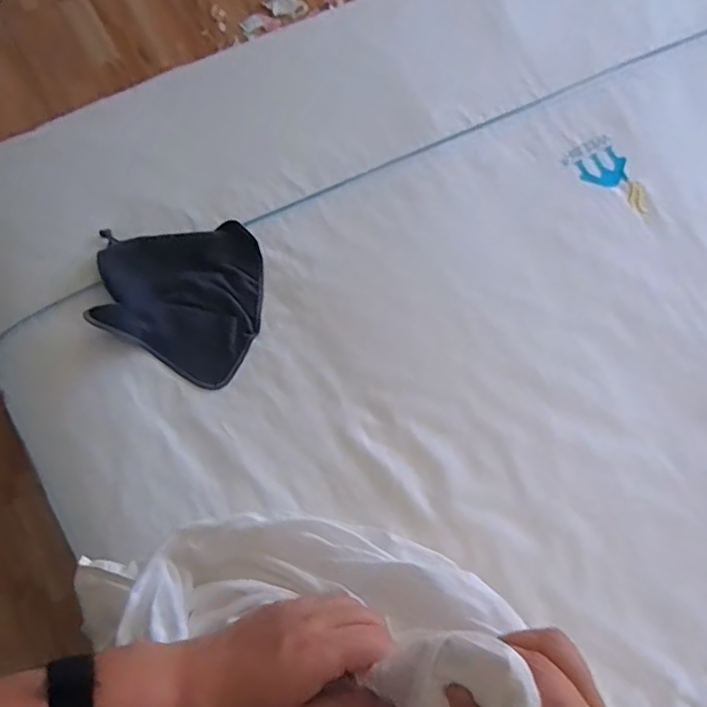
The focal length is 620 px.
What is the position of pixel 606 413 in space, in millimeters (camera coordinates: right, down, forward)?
(342, 87, 866)

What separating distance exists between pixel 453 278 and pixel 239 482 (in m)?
0.432

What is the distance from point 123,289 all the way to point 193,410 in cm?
18.3

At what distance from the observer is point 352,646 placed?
328 mm

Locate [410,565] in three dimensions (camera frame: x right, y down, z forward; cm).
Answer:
(3.8, 14.6, 41.2)

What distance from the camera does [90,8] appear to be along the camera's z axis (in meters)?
1.794

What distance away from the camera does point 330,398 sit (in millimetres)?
862

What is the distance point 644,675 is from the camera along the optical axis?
0.758 metres

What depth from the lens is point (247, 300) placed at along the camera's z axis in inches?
34.61

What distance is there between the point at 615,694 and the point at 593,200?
2.284 ft

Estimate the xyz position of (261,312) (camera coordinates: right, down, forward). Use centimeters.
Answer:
(-13.1, -5.4, 88.1)

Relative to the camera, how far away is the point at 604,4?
1.170m

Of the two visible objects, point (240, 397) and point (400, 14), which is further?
point (400, 14)

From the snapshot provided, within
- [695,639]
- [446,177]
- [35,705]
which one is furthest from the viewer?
[446,177]

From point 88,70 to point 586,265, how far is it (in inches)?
55.07

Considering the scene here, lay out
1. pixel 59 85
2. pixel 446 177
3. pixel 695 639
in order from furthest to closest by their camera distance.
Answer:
pixel 59 85
pixel 446 177
pixel 695 639

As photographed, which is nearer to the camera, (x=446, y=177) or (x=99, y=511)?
(x=99, y=511)

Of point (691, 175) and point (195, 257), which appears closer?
point (195, 257)

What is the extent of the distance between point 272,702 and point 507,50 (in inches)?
42.59

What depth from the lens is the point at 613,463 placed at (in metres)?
0.843

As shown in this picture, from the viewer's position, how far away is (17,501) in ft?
4.550

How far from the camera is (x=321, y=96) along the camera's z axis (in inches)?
39.85

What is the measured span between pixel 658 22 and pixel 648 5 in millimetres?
39
